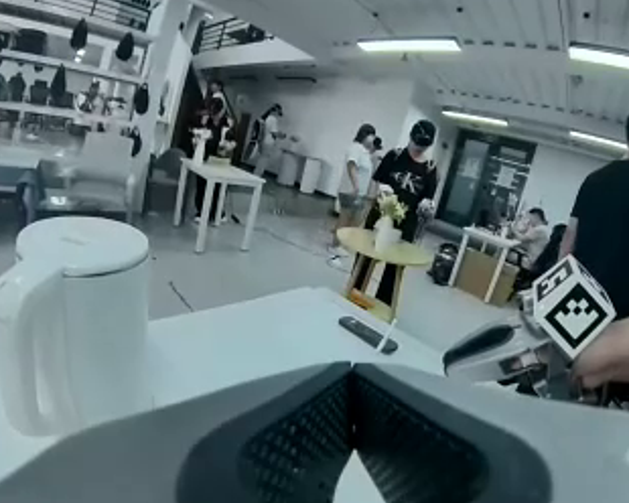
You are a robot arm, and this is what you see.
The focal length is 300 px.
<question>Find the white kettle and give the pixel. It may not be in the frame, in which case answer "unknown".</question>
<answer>(70,321)</answer>
